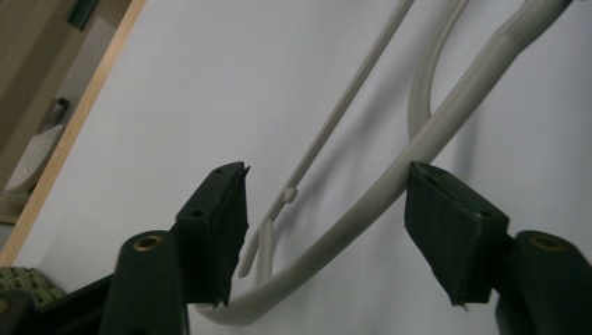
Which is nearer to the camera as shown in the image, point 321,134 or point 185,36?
point 321,134

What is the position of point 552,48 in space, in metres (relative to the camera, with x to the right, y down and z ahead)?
(0.139, -0.065, 0.164)

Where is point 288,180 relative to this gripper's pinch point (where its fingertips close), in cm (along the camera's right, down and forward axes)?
(-1.5, 0.2, 9.9)

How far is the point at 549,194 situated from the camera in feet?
0.471

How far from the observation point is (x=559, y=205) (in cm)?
14.1

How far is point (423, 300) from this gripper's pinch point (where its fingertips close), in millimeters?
90

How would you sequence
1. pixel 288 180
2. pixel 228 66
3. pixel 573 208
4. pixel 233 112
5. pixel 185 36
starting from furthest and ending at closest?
1. pixel 185 36
2. pixel 228 66
3. pixel 233 112
4. pixel 288 180
5. pixel 573 208

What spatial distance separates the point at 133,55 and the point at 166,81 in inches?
3.97

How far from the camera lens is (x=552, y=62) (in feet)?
0.531

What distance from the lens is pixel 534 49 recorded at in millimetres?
168

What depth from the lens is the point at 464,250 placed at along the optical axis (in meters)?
0.072

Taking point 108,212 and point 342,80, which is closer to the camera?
point 342,80

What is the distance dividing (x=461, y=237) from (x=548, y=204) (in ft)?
0.346

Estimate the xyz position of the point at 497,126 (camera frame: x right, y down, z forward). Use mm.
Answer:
(109, -22, 164)

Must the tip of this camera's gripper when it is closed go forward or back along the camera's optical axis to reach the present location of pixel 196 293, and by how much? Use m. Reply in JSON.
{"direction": "back", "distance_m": 0.037}

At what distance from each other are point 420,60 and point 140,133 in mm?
275

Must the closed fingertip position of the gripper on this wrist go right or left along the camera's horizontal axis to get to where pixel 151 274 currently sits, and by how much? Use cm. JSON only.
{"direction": "left", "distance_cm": 3.8}

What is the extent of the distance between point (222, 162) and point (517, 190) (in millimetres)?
197

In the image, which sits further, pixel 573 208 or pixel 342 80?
pixel 342 80

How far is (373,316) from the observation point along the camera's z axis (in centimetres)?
16.1

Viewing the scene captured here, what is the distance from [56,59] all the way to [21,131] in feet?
1.039

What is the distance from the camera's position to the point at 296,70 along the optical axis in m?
0.245

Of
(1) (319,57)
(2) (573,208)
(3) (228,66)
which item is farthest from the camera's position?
(3) (228,66)

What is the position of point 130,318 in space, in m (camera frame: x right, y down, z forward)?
(-0.028, 0.025, 0.050)

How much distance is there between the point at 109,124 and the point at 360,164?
30.7 cm

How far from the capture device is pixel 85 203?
0.319 m

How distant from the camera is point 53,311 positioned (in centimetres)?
6.3
